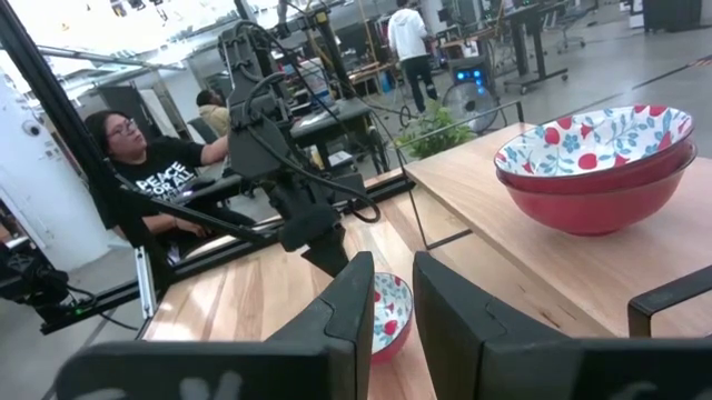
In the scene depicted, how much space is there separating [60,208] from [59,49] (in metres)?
1.64

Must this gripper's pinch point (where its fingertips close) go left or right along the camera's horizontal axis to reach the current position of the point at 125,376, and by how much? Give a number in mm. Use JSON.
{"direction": "left", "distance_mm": 34}

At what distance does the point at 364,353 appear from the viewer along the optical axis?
73 millimetres

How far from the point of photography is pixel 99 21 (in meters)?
3.80

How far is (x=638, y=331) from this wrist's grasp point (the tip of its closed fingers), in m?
0.14

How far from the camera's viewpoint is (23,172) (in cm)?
336.5

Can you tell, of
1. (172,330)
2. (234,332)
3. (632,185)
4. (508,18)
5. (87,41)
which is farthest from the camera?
(508,18)

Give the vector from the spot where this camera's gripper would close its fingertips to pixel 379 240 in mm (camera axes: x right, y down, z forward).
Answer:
(32, 53, 565)

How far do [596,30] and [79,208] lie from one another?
21.583ft

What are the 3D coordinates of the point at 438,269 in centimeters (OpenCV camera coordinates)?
(2.1, 1.7, 9.1)

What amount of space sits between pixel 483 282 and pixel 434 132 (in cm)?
36.3

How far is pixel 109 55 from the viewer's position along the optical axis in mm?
3892

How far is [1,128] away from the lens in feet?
10.68

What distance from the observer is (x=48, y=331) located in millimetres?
775

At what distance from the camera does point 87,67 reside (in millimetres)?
3807

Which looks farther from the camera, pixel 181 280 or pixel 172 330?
pixel 181 280

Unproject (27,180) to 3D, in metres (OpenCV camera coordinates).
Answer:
(-3.130, -0.206, 3.385)

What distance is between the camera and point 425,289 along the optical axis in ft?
0.29

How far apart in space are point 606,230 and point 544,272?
52mm

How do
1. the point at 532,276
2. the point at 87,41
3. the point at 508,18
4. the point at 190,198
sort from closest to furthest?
the point at 532,276 → the point at 190,198 → the point at 87,41 → the point at 508,18

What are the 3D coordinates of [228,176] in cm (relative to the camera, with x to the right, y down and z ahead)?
(-47.0, -9.6, 131.7)

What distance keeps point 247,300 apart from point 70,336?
292.3 centimetres

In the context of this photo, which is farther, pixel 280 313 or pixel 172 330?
pixel 172 330

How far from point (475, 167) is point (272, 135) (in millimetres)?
250

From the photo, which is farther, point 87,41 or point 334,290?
point 87,41

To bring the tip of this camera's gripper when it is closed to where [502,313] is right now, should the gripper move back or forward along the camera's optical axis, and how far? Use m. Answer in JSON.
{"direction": "back", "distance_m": 0.042}

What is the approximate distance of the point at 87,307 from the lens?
795 mm
